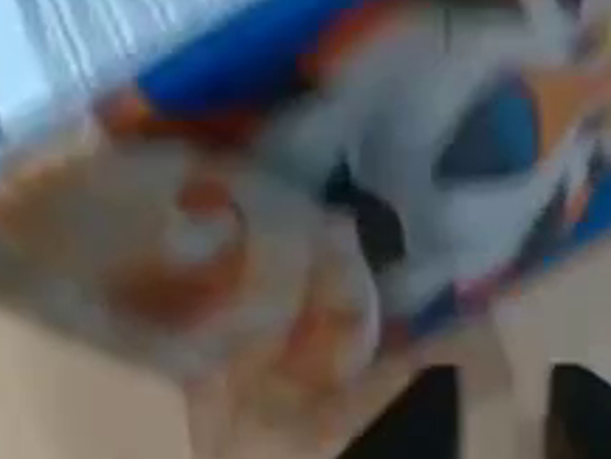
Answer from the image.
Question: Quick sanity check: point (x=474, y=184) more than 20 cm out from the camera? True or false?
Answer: False.

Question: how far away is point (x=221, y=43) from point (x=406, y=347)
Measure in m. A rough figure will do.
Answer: 0.07 m.

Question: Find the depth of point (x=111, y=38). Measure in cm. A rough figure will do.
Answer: 7 cm.

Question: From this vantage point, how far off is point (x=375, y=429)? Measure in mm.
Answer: 84 mm.

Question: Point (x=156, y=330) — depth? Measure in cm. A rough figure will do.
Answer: 9 cm.

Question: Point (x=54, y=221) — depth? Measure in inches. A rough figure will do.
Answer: 3 in.

